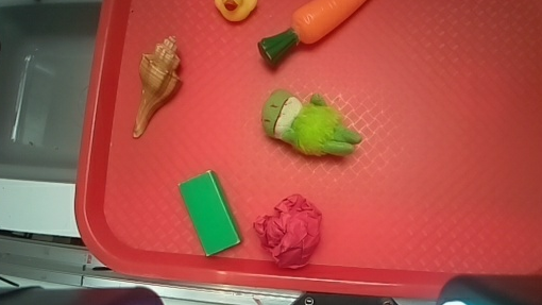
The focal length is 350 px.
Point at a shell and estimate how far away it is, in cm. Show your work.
Location: (156, 85)
Edge pixels: (142, 86), (175, 89)
Size in the image = √((175 − 142)² + (89 − 86)²) = 33 px
True size ≈ 2.7 cm
Distance = focal length × true size / size in the image = 350 × 2.7 / 33 = 28.6 cm
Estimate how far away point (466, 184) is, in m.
0.283
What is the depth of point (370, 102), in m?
0.291
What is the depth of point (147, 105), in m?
0.288
